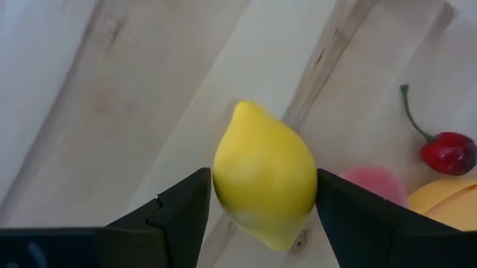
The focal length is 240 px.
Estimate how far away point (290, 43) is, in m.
0.12
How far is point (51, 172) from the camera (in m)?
0.12
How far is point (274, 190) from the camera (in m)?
0.09
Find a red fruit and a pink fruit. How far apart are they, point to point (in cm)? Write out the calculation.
Red fruit: at (449, 150), depth: about 12.2 cm
Pink fruit: at (373, 178), depth: about 11.7 cm
Offset across the image: about 4.4 cm
Depth offset = 12.2 - 11.7 = 0.5 cm
Distance = sqrt(offset across the image^2 + depth offset^2) = sqrt(4.4^2 + 0.5^2) = 4.4 cm
